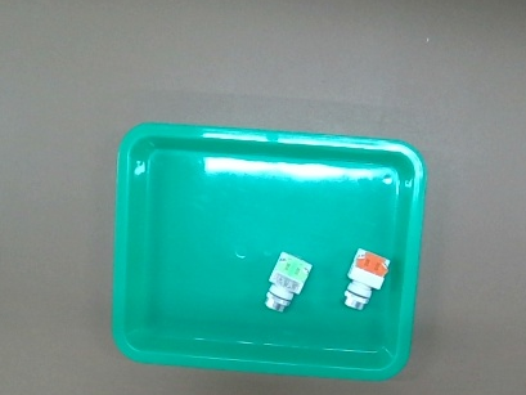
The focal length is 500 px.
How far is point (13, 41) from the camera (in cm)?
55.2
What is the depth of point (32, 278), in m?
0.58
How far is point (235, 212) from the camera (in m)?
0.57
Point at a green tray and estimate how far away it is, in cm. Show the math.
Position in the image: (214, 198)
Edges: (116, 241), (416, 262)
Apparent span = sqrt((416 - 116)^2 + (262 - 241)^2) = 301 px
True span: about 32.8 cm
Depth = focal length * true span / apparent span = 500 * 32.8 / 301 = 54.5 cm
